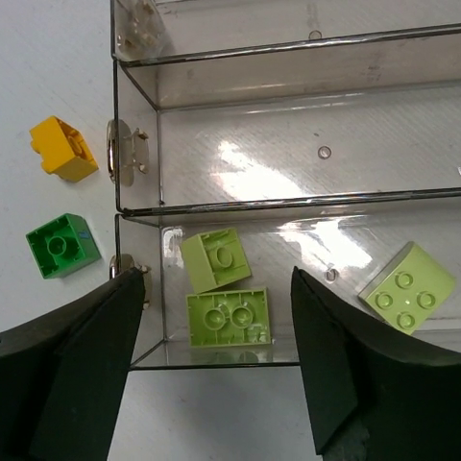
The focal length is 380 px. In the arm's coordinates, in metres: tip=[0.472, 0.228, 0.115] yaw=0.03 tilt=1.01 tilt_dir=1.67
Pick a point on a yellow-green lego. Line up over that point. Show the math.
Yellow-green lego: pixel (214, 254)
Spot straight below the gripper: (234, 279)
Offset right in the image ≈ -0.011 m
Offset up in the image ≈ 0.014 m
Image right, in the arm's axes = (cos(yaw), sin(yaw)) = (cos(0.03), sin(0.03)) = (1.000, 0.030)
Image up, in the arm's axes = (-sin(yaw), cos(yaw)) = (-0.030, 1.000)
Move = offset right · image right + offset up · image up = -0.011 · (1.000, 0.030) + 0.014 · (-0.030, 1.000) = (-0.011, 0.014) m
Goal = tip + move = (0.472, 0.228) + (-0.011, 0.014) = (0.461, 0.242) m
Length of the move = √((-0.011)² + 0.014²) = 0.018 m
Lined up before moving (within 0.02 m)? 0.018 < 0.02, so yes
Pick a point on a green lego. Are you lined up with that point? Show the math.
Green lego: pixel (412, 285)
Spot straight below the gripper: (234, 279)
Offset right in the image ≈ 0.099 m
Offset up in the image ≈ -0.003 m
Image right, in the arm's axes = (cos(yaw), sin(yaw)) = (cos(0.03), sin(0.03)) = (1.000, 0.030)
Image up, in the arm's axes = (-sin(yaw), cos(yaw)) = (-0.030, 1.000)
Move = offset right · image right + offset up · image up = 0.099 · (1.000, 0.030) + (-0.003) · (-0.030, 1.000) = (0.099, 0.000) m
Goal = tip + move = (0.472, 0.228) + (0.099, 0.000) = (0.571, 0.228) m
Length of the move = √(0.099² + 0.000²) = 0.099 m
Lined up (within 0.02 m)? 0.099 ≥ 0.02, so no
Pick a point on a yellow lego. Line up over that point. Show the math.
Yellow lego: pixel (60, 144)
Spot straight below the gripper: (234, 279)
Offset right in the image ≈ -0.108 m
Offset up in the image ≈ 0.082 m
Image right, in the arm's axes = (cos(yaw), sin(yaw)) = (cos(0.03), sin(0.03)) = (1.000, 0.030)
Image up, in the arm's axes = (-sin(yaw), cos(yaw)) = (-0.030, 1.000)
Move = offset right · image right + offset up · image up = -0.108 · (1.000, 0.030) + 0.082 · (-0.030, 1.000) = (-0.110, 0.079) m
Goal = tip + move = (0.472, 0.228) + (-0.110, 0.079) = (0.362, 0.307) m
Length of the move = √((-0.110)² + 0.079²) = 0.135 m
Lined up before moving (within 0.02 m)? 0.135 ≥ 0.02, so no
